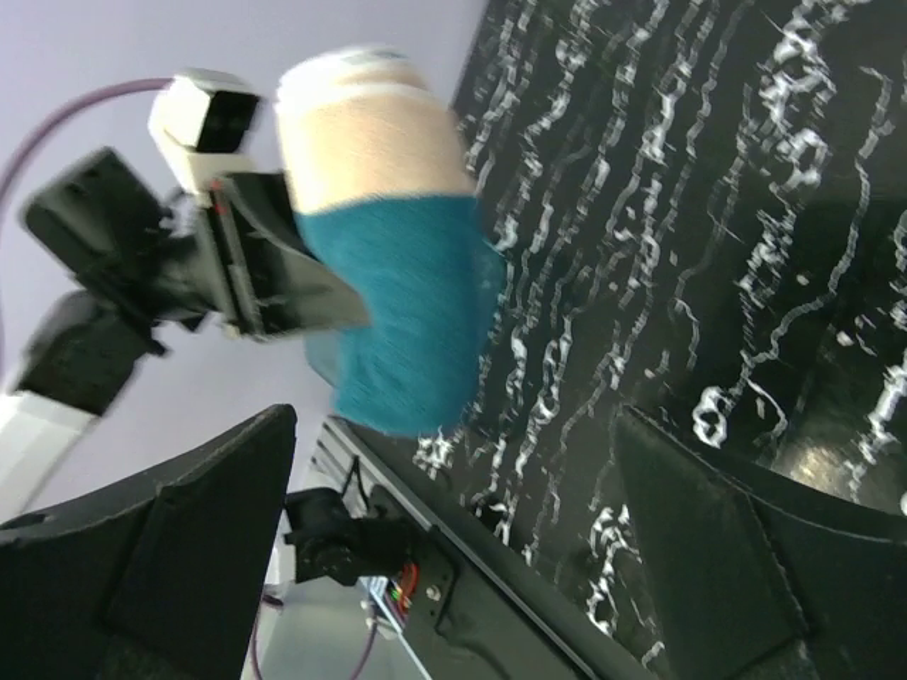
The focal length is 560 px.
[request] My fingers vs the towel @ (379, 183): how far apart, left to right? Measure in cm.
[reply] 3.3cm left.
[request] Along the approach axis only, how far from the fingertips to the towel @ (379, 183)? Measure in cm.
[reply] Roughly 13.3cm.
